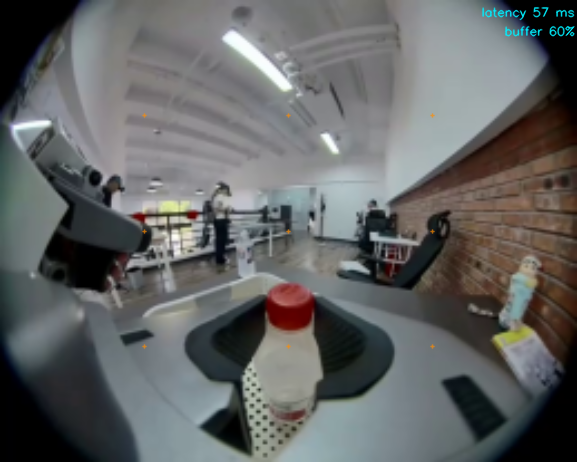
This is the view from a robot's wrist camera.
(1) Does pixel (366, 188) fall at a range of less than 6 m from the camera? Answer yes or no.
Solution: yes
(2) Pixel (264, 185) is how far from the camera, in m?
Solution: 6.21 m
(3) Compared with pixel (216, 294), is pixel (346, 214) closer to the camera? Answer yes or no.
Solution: no
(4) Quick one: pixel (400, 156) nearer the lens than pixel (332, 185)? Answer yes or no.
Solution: yes
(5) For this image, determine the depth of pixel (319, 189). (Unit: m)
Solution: 5.07 m
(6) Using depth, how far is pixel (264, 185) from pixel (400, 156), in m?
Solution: 5.50 m
